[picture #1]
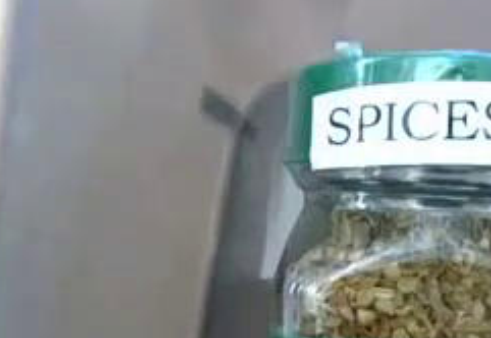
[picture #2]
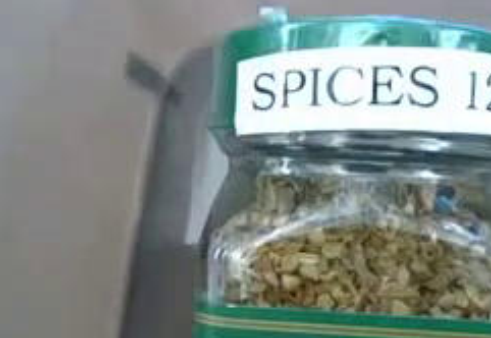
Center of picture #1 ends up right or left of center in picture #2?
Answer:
left
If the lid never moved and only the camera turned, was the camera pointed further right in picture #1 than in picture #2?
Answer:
no
